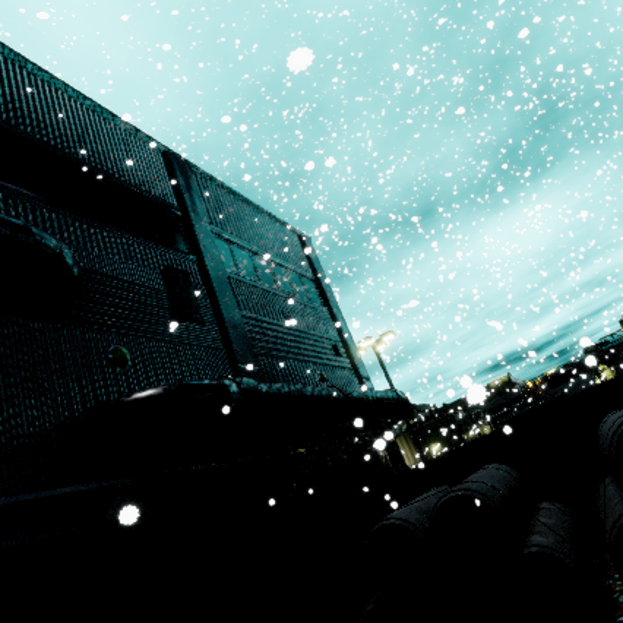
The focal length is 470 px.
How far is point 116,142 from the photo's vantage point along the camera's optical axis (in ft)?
44.1

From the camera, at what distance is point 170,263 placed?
12.6 m

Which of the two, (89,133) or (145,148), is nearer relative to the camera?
(89,133)

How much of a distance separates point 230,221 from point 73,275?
874cm

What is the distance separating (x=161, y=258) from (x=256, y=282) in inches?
167

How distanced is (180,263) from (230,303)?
1714 millimetres

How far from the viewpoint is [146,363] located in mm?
10112

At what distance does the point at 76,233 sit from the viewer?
10410 millimetres

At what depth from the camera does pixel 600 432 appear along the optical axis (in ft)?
19.0

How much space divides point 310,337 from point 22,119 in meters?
10.5

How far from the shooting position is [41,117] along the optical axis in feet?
37.5

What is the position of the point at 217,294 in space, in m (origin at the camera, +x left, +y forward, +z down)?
(2.58, 13.30, -0.46)

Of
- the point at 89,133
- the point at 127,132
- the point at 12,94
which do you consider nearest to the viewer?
the point at 12,94

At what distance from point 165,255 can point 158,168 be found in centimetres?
353

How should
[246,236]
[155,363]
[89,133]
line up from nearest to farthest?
[155,363] → [89,133] → [246,236]

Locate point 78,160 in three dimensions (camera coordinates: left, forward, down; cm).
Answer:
(546, 1171, -357)

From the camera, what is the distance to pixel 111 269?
1070 centimetres

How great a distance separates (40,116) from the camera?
449 inches

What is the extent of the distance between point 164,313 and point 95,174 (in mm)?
3863

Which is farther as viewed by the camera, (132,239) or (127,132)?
(127,132)

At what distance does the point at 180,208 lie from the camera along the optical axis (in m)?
14.4

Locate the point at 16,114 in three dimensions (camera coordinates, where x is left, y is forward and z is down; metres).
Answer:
(6.28, 10.80, -4.22)
